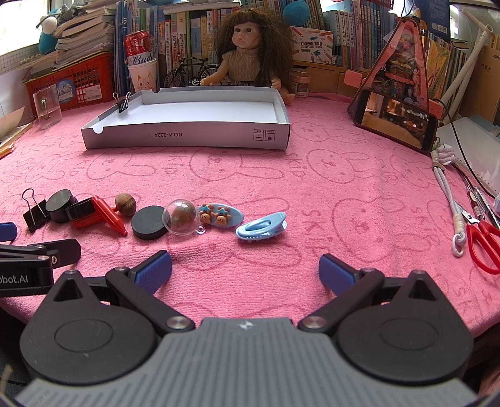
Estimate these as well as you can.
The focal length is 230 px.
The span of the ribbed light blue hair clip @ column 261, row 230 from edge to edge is 16 millimeters.
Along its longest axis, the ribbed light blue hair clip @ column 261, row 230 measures 37 millimeters.
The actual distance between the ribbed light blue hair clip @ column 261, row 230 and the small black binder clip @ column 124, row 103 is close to 376 millimeters.
